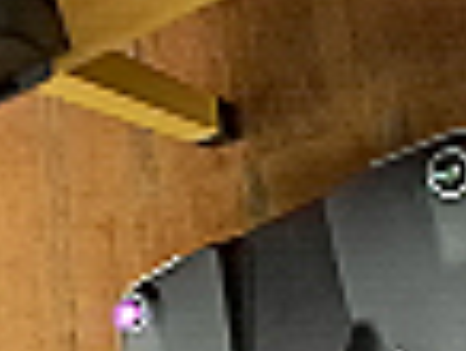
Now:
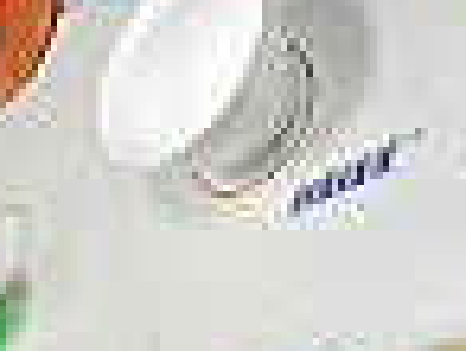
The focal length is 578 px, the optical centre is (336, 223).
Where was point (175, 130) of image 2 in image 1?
out of view
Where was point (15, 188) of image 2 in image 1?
out of view
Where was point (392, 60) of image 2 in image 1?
out of view
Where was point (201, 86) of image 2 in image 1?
out of view
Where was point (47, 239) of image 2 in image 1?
out of view
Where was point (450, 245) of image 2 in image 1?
out of view
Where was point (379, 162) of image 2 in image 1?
out of view
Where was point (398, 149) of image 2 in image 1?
out of view
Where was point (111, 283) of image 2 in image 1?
out of view
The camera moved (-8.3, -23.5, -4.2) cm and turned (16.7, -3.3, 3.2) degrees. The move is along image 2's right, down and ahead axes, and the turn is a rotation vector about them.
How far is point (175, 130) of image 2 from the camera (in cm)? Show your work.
Match in image 1: out of view, so can't triangulate
Depth ≈ 42.1 cm
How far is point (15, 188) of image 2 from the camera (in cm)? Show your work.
Match in image 1: out of view, so can't triangulate
Depth ≈ 58.2 cm
